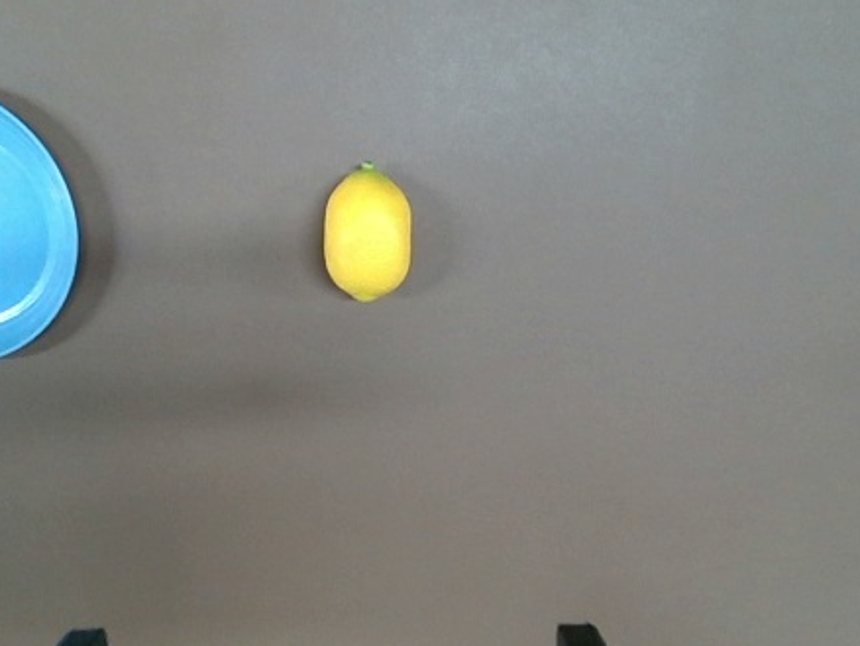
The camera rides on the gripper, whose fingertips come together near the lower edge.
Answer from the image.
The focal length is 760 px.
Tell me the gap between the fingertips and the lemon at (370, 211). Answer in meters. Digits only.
0.379

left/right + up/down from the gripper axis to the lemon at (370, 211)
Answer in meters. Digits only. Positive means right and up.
(0.004, 0.119)

